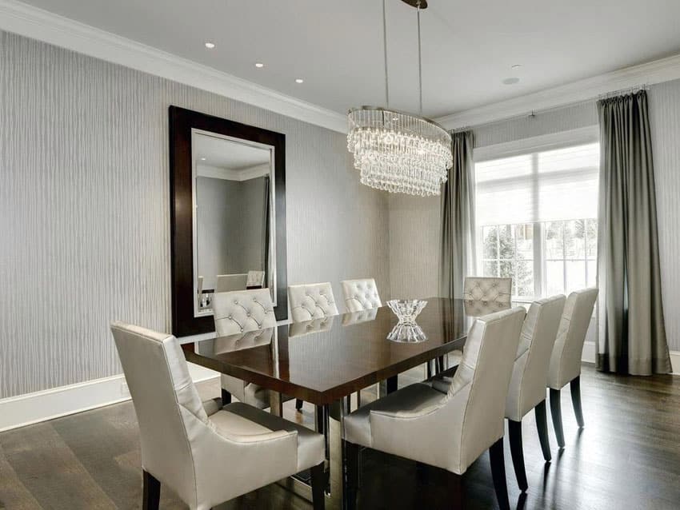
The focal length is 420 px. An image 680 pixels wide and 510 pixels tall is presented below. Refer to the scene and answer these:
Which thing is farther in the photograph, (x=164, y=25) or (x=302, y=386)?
(x=164, y=25)

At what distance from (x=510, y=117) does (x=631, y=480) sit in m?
3.96

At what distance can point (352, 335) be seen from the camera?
95.0 inches

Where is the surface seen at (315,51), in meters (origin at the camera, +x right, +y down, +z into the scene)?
(-0.21, -1.73, 3.62)

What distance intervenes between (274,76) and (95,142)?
5.64 ft

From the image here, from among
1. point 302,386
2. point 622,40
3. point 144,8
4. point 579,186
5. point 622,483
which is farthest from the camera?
point 579,186

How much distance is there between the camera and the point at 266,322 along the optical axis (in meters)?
2.88

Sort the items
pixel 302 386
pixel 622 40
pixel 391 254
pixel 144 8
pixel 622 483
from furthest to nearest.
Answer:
pixel 391 254, pixel 622 40, pixel 144 8, pixel 622 483, pixel 302 386

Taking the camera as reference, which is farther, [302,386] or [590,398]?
[590,398]

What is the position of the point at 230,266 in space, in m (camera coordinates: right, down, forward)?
(-1.06, 0.11, 4.12)

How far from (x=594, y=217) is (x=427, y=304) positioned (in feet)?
7.22

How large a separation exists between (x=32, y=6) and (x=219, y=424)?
314cm

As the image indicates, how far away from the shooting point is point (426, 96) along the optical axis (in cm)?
475

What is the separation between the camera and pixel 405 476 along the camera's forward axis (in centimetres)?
221

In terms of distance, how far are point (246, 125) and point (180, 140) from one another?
0.75m

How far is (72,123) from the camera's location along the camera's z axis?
10.5ft

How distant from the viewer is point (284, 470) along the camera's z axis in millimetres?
1528

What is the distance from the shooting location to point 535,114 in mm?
4758

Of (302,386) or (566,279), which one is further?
(566,279)

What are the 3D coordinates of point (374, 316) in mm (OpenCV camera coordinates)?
(255, 448, 3111)

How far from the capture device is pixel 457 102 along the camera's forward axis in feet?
16.2

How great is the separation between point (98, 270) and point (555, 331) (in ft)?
10.5

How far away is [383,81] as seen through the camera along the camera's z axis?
427 centimetres
